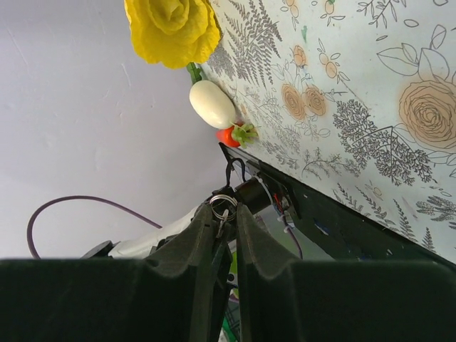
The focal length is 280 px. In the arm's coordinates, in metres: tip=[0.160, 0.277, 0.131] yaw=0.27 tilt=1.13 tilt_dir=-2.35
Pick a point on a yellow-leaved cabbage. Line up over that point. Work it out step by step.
Yellow-leaved cabbage: at (172, 28)
Where the gripper would land: (402, 115)
Gap right in the image: about -0.257 m
Gap up in the image: about -0.161 m (measured in the arm's xy plane; from this camera angle, the point appears above the landing spot)
Image right, in the arm's axes = (cos(yaw), sin(yaw)) = (cos(0.27), sin(0.27)) = (0.964, 0.267)
Image up, in the arm's axes = (-sin(yaw), cos(yaw)) = (-0.267, 0.964)
Move = gap right * image right + gap up * image up = -0.257 * (0.964, 0.267) + (-0.161) * (-0.267, 0.964) = (-0.205, -0.224) m
New position = tip + move = (0.160, 0.277) + (-0.205, -0.224) = (-0.045, 0.053) m
Distance to move = sqrt((-0.205)^2 + (-0.224)^2) = 0.304 m
Lined up before moving (within 0.02 m)? 0.304 >= 0.02, so no
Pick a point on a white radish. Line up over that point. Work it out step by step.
White radish: at (212, 102)
Where the gripper would land: (402, 115)
Gap right in the image: about -0.195 m
Gap up in the image: about -0.280 m (measured in the arm's xy plane; from this camera angle, the point appears above the landing spot)
Image right, in the arm's axes = (cos(yaw), sin(yaw)) = (cos(0.27), sin(0.27)) = (0.964, 0.267)
Image up, in the arm's axes = (-sin(yaw), cos(yaw)) = (-0.267, 0.964)
Move = gap right * image right + gap up * image up = -0.195 * (0.964, 0.267) + (-0.280) * (-0.267, 0.964) = (-0.113, -0.322) m
New position = tip + move = (0.160, 0.277) + (-0.113, -0.322) = (0.047, -0.045) m
Distance to move = sqrt((-0.113)^2 + (-0.322)^2) = 0.341 m
Lined up before moving (within 0.02 m)? 0.341 >= 0.02, so no
